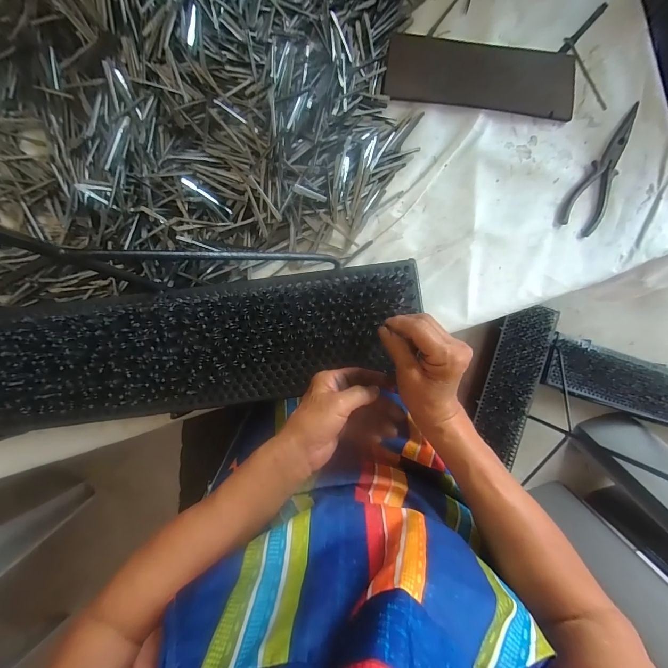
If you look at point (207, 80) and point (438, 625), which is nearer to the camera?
point (438, 625)

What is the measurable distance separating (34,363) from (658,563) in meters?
1.283

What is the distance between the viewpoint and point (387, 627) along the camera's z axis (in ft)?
0.560

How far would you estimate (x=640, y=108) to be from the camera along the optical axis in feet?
1.564

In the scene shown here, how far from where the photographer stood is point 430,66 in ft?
1.554

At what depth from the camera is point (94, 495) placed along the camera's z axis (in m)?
1.000

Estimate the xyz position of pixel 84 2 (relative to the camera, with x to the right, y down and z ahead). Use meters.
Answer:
(-0.308, -0.410, 0.429)

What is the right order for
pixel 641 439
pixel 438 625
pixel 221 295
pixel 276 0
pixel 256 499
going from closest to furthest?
pixel 438 625, pixel 256 499, pixel 221 295, pixel 276 0, pixel 641 439

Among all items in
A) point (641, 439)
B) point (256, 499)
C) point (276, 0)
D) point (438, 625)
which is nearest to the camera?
point (438, 625)

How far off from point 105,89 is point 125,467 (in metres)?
0.993

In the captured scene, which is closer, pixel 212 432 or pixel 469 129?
pixel 469 129

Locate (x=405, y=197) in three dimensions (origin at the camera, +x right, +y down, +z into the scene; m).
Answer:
(0.099, -0.189, 0.481)

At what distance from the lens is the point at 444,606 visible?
20.1 centimetres

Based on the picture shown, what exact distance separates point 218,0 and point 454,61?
313mm

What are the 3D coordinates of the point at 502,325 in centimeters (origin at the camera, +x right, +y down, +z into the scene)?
(46.4, -2.3, 95.8)

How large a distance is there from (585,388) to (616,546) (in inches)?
15.19

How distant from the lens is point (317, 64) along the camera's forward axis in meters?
0.455

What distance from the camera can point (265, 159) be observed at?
43.8cm

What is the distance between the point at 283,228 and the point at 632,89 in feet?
1.703

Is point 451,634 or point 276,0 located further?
point 276,0

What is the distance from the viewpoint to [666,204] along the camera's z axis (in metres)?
0.485

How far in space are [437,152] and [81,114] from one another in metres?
0.475

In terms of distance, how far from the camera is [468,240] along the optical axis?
18.69 inches
